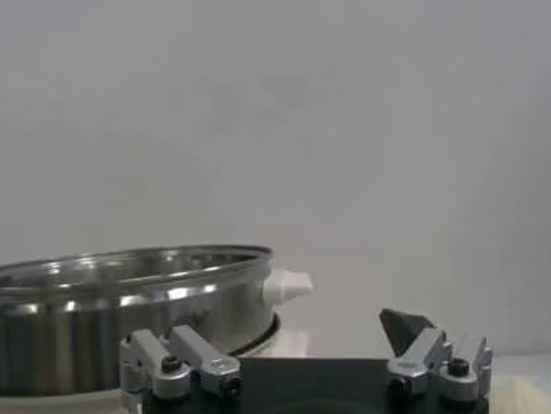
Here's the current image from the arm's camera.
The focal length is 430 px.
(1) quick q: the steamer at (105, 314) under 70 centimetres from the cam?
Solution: Yes.
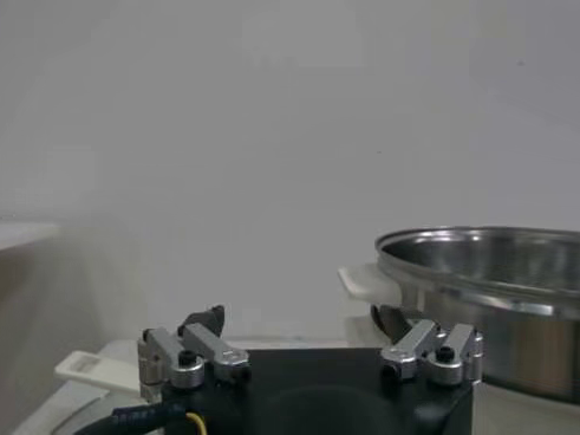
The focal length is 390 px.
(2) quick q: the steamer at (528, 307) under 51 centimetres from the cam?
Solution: Yes.
